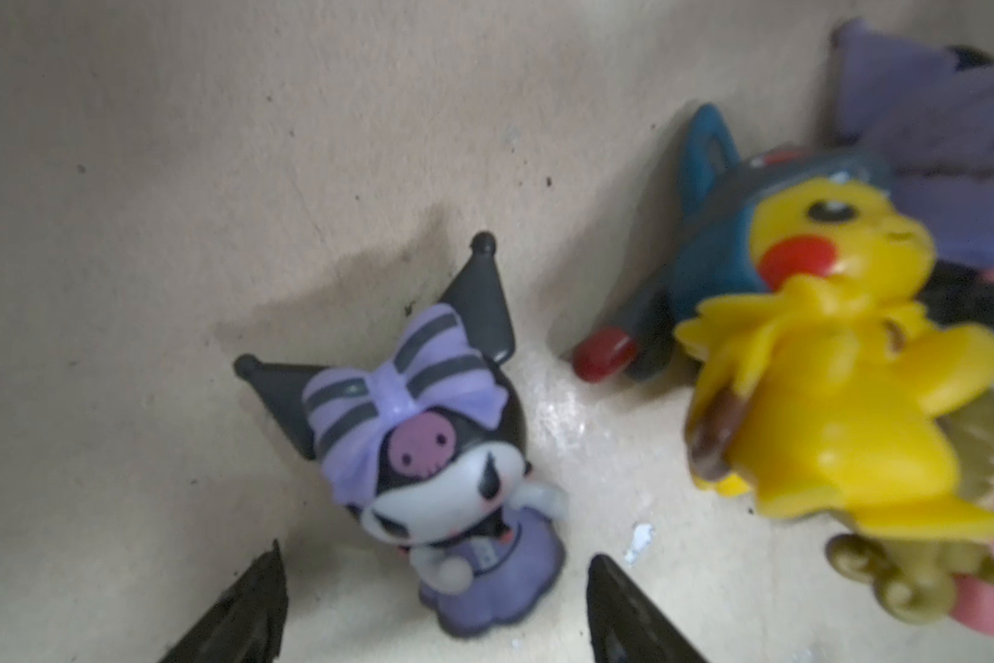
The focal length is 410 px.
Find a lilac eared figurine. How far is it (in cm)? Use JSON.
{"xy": [413, 432], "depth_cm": 6.4}
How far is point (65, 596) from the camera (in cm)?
9.8
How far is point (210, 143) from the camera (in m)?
0.084
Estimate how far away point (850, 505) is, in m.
0.061
